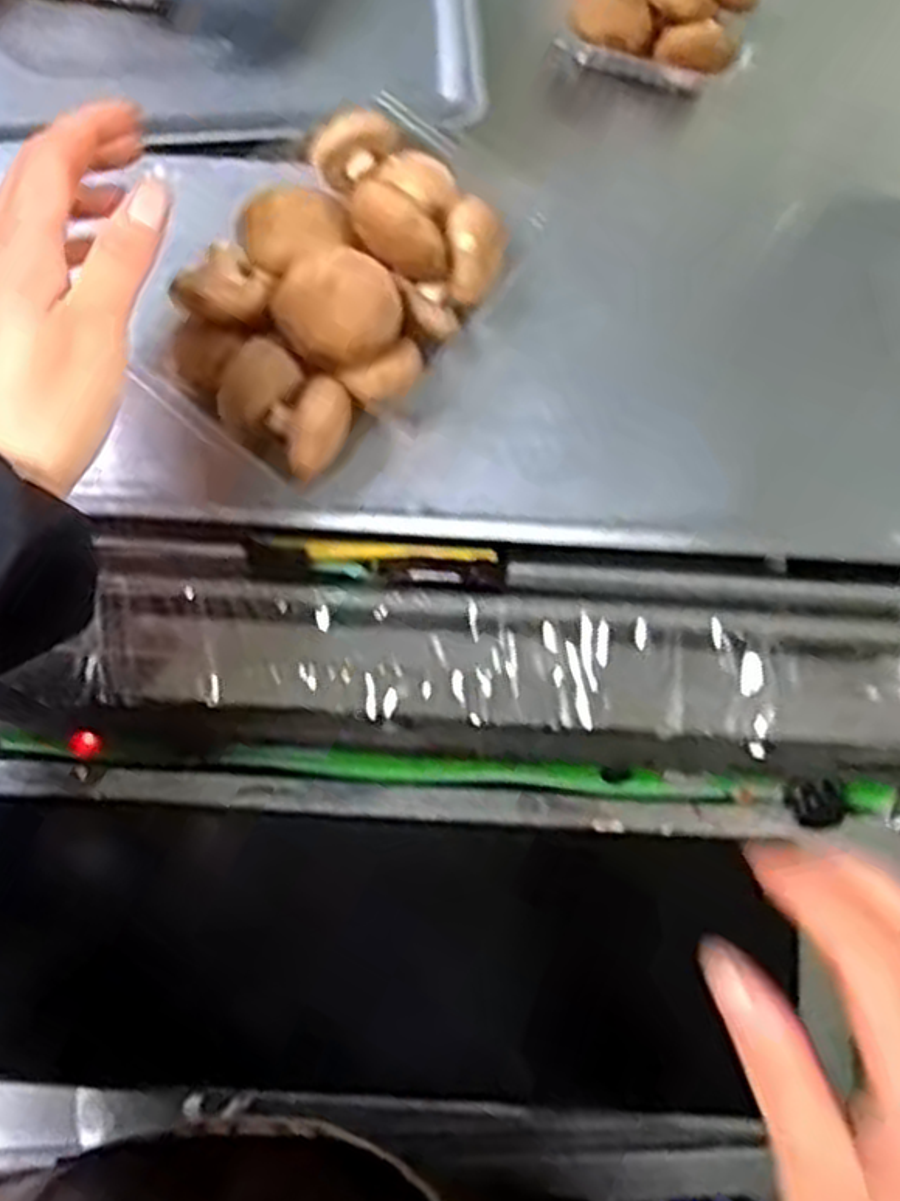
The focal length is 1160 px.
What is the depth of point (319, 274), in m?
0.473
